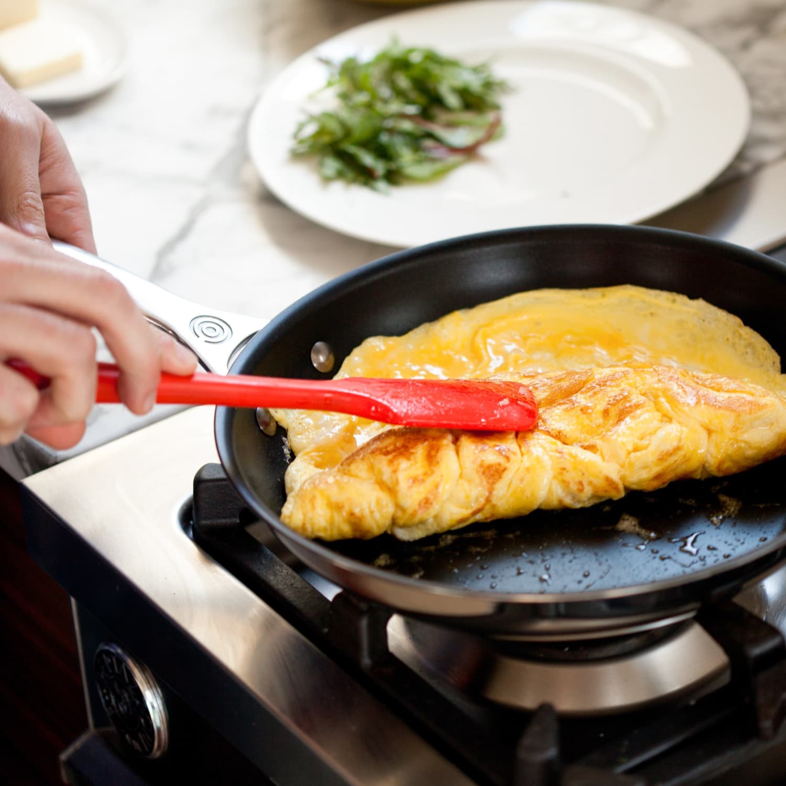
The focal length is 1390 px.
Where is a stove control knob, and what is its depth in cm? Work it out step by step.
Pixel: (131, 700)
Edge pixels: (103, 644), (159, 755)
Size in the image = sqrt((159 - 103)^2 + (755 - 644)^2) = 124 px
Physical size: about 5.1 cm
Depth = focal length * physical size / size in the image = 1390 * 5.1 / 124 = 57.2 cm
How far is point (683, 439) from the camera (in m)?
0.536
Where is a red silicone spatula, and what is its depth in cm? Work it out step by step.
Pixel: (347, 396)
Edge pixels: (13, 364), (536, 408)
Size in the image = sqrt((536 - 13)^2 + (408 - 364)^2) = 525 px
Physical size: about 19.5 cm
Depth = focal length * physical size / size in the image = 1390 * 19.5 / 525 = 51.6 cm
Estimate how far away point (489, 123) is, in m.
0.807
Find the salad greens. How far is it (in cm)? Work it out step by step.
Pixel: (402, 116)
Edge pixels: (292, 148), (507, 88)
Size in the image = sqrt((507 - 292)^2 + (148 - 88)^2) = 223 px
Physical size: about 13.1 cm
Depth = focal length * physical size / size in the image = 1390 * 13.1 / 223 = 81.7 cm
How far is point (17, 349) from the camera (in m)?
0.434
